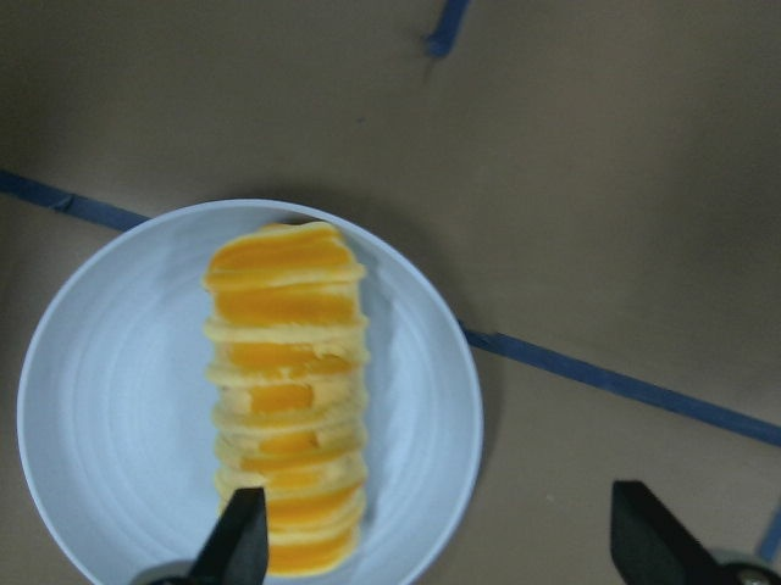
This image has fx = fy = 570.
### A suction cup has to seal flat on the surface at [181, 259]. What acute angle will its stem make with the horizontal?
59 deg

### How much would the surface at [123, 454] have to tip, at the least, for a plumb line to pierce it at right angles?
11 deg

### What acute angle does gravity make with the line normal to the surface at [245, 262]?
22 deg

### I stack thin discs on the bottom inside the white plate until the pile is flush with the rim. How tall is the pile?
2.2 cm

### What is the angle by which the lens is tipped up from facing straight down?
7 deg

